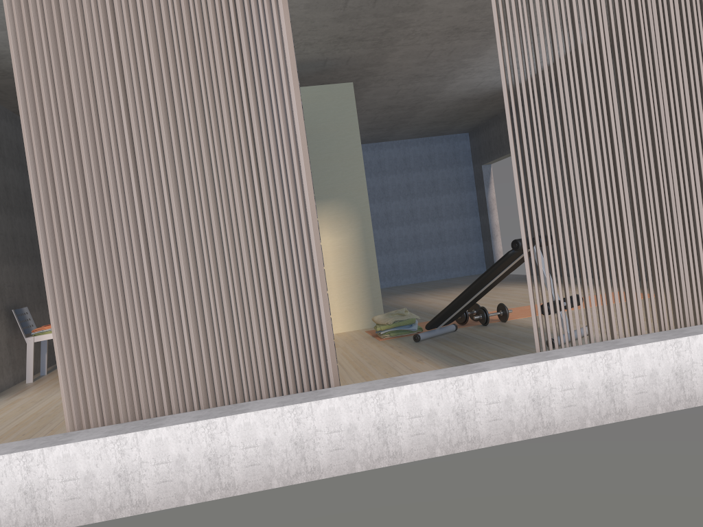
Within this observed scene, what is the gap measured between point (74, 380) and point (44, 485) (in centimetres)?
41

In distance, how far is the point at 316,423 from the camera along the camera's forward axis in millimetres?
2400

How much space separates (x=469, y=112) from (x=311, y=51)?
15.2 feet

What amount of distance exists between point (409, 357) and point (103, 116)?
2.71 m

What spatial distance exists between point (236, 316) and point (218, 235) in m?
0.35

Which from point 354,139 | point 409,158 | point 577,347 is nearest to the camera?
point 577,347

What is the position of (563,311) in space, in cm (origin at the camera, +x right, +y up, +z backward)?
(97, -22, -278)

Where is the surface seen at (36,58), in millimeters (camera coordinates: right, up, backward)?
(-1257, 818, -2432)

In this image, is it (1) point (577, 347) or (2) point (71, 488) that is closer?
(2) point (71, 488)

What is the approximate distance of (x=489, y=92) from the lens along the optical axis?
340 inches

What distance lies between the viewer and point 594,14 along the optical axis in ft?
9.39

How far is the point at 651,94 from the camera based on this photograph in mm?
2848

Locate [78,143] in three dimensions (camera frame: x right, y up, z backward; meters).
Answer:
(-1.11, 0.49, -2.47)

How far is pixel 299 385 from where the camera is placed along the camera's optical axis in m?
2.60

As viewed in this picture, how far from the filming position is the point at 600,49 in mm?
2847

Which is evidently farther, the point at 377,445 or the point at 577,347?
the point at 577,347

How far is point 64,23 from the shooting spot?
96.2 inches

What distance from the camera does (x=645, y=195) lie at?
2847 millimetres

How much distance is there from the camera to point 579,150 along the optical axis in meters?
2.80

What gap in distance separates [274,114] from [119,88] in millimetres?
629

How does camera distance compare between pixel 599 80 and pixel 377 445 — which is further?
pixel 599 80

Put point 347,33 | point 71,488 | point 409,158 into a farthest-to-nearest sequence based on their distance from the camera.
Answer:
point 409,158 > point 347,33 > point 71,488

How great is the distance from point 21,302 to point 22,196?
1.21 m
